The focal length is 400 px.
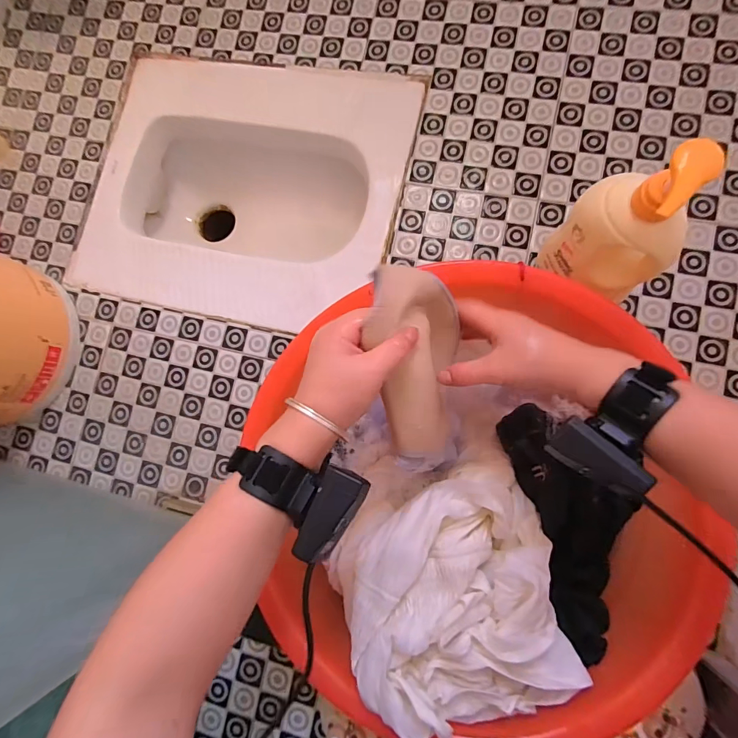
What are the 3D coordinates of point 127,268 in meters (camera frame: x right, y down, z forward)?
(-0.383, -0.159, 0.642)

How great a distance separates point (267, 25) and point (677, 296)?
2.391 feet

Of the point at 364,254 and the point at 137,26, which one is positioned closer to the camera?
the point at 364,254

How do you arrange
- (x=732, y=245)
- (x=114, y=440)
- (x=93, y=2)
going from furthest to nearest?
(x=93, y=2) > (x=114, y=440) > (x=732, y=245)

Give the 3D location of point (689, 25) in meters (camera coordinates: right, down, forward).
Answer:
(0.436, -0.467, 0.550)

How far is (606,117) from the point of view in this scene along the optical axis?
21.83 inches

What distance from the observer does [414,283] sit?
33.8cm

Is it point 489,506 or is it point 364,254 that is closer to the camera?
point 489,506

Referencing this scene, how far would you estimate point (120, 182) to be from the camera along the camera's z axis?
25.81 inches

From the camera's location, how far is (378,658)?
367 mm

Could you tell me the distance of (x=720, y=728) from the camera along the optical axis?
40.6cm

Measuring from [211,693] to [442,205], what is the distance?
71.8cm

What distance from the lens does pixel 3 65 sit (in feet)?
2.25

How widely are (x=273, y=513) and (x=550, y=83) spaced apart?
0.66m

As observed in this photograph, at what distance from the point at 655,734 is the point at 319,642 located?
0.34 meters

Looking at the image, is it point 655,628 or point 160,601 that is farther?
point 655,628

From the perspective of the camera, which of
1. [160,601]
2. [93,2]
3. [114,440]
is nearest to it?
[160,601]

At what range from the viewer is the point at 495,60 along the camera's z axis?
0.58m

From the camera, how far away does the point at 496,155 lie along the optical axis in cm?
57.6

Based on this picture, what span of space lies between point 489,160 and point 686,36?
0.30 metres

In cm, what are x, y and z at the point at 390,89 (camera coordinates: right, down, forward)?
(3.2, -41.9, 60.5)

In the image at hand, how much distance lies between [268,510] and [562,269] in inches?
15.63

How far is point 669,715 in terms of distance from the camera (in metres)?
0.40
